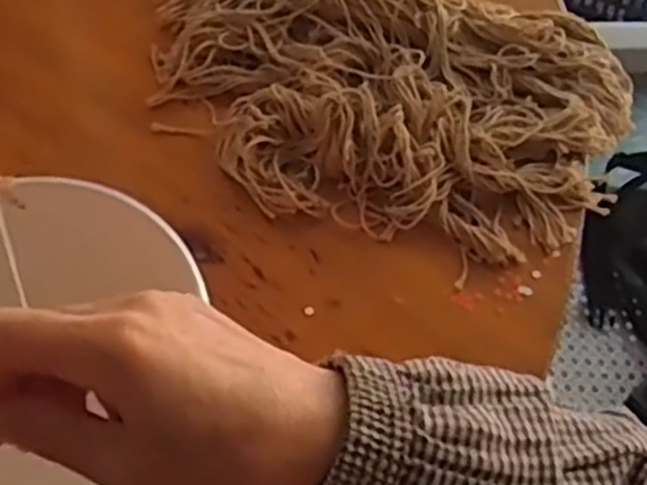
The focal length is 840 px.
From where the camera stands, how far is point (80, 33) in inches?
25.14

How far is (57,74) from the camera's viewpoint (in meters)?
0.62

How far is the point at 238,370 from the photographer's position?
28.6 cm

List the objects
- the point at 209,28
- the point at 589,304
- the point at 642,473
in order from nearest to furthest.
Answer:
the point at 642,473 < the point at 209,28 < the point at 589,304

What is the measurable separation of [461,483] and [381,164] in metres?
0.29

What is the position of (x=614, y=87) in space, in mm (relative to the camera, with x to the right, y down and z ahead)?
(214, -114, 608)

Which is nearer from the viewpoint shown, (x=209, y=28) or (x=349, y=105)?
(x=349, y=105)

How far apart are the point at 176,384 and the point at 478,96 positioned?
0.37 meters

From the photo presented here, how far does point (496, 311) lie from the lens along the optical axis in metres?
0.51

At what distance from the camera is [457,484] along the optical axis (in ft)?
0.96

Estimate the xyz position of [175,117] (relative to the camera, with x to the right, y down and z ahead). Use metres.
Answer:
(-0.103, -0.087, 0.597)

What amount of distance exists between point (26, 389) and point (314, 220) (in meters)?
0.28

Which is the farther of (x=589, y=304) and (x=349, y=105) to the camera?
(x=589, y=304)

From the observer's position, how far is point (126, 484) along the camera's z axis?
0.28 meters

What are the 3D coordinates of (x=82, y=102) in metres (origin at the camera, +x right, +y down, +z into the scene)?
(-0.169, -0.098, 0.606)

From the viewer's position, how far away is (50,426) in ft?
0.93

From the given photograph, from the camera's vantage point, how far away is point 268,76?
59.9 centimetres

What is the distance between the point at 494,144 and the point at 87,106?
285 millimetres

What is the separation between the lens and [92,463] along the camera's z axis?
0.28 m

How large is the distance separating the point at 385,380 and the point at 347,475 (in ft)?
0.13

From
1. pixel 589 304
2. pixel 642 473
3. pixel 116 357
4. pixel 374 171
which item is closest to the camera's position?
pixel 116 357

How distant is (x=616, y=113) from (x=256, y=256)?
11.37 inches

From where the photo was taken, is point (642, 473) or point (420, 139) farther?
point (420, 139)
